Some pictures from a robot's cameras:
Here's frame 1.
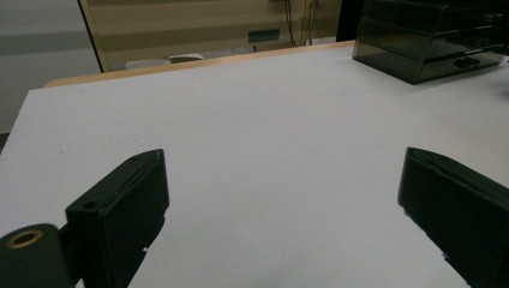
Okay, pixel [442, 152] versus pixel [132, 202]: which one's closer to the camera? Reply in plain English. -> Looks like pixel [132, 202].
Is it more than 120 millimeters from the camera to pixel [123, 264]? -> No
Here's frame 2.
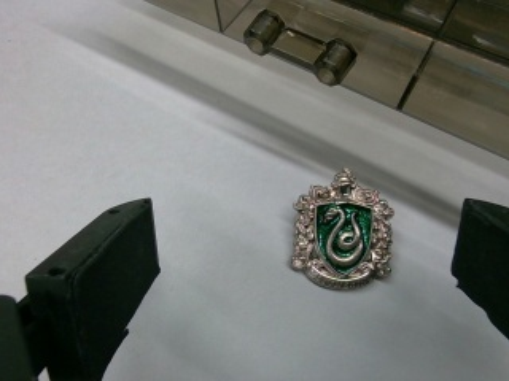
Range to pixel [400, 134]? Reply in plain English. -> That's 141 millimeters.
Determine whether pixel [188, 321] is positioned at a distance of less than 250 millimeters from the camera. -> Yes
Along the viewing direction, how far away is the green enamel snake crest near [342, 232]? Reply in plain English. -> I'd say 113 millimeters.
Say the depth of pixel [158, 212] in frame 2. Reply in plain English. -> Its depth is about 126 millimeters.
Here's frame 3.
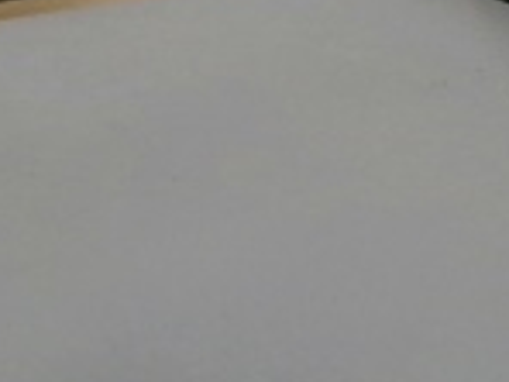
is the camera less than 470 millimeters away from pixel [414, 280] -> Yes
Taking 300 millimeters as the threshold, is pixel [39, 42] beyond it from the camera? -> Yes
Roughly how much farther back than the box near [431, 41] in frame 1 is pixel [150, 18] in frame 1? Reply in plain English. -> Roughly 881 millimeters farther from the camera.
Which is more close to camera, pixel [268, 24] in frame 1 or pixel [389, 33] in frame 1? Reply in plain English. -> pixel [389, 33] in frame 1
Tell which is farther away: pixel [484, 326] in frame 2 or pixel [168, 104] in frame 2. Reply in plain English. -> The farther one is pixel [168, 104] in frame 2.
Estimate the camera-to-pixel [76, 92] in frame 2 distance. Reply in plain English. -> 154 millimeters from the camera.
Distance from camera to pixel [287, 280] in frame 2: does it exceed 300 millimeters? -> No
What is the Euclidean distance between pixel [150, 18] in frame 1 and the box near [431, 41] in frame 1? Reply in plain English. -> Somewhere around 1231 millimeters.
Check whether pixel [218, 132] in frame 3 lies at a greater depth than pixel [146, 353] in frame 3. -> Yes
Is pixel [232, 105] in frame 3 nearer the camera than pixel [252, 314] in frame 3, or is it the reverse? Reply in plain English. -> Pixel [252, 314] in frame 3 sits closer.
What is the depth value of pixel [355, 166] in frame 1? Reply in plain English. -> It's about 227 millimeters away.
